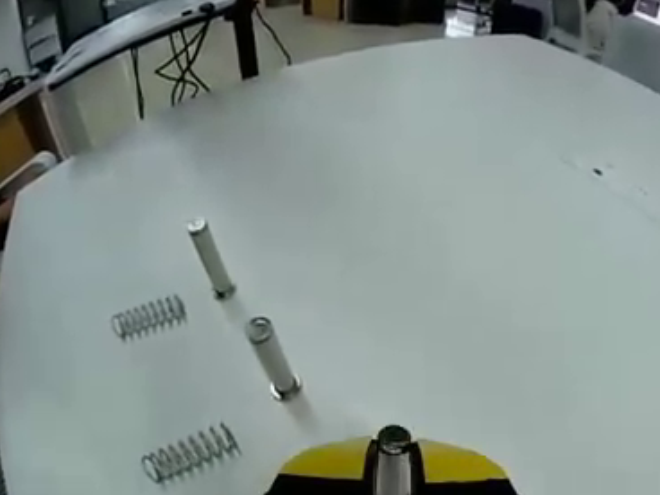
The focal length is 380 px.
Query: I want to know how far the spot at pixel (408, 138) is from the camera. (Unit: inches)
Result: 14.9
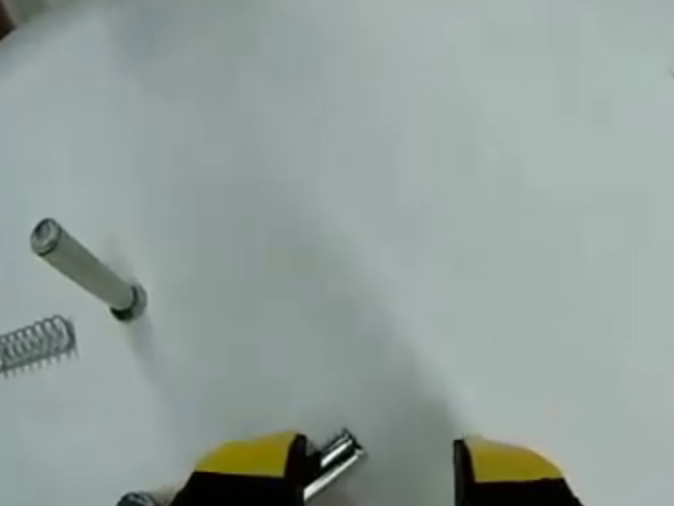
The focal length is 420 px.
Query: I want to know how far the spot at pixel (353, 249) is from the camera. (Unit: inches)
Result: 6.4
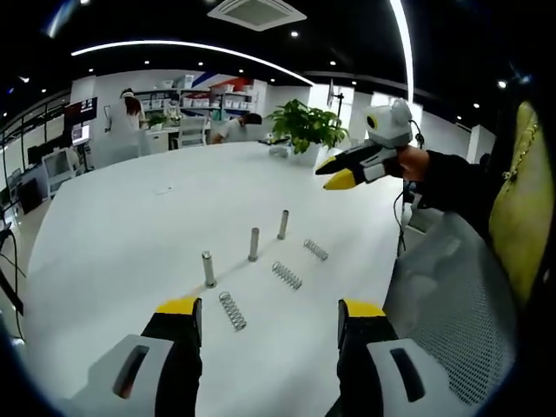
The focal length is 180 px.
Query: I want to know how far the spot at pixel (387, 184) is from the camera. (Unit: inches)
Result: 34.9
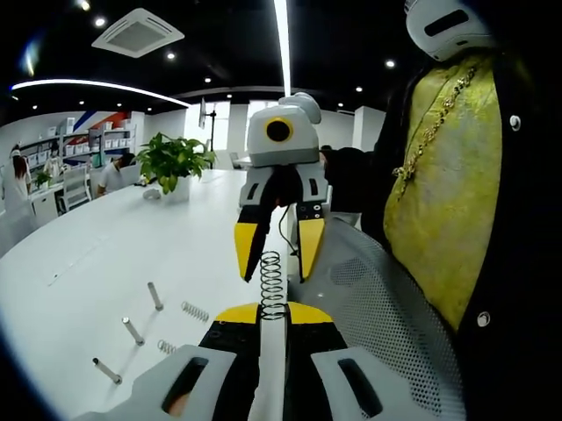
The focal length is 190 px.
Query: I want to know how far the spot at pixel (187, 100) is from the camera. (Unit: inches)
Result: 184.7
